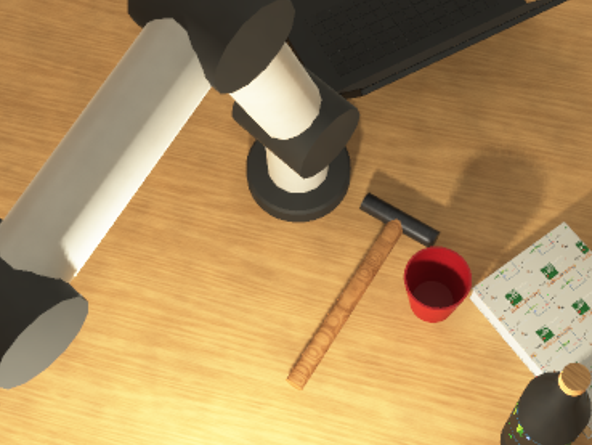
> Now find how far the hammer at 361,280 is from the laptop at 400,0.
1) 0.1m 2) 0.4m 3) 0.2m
2
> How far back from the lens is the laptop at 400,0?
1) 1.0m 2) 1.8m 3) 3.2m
2
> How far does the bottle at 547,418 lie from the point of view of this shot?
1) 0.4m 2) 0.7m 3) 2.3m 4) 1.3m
4
